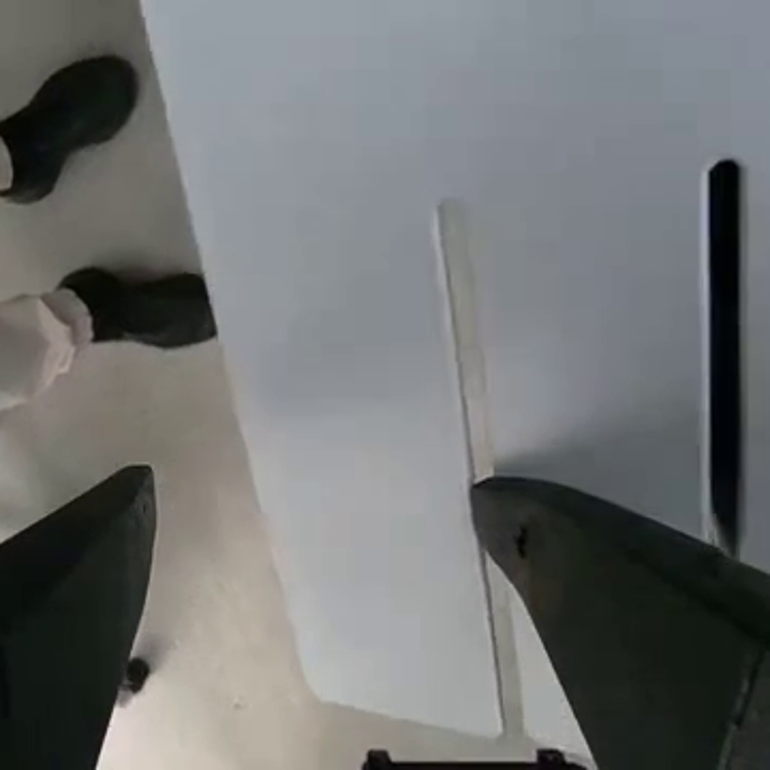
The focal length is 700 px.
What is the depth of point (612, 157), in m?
0.09
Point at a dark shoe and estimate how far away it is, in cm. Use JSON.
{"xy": [80, 108], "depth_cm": 99.4}
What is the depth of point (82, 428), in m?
1.28
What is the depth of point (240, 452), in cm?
115.7
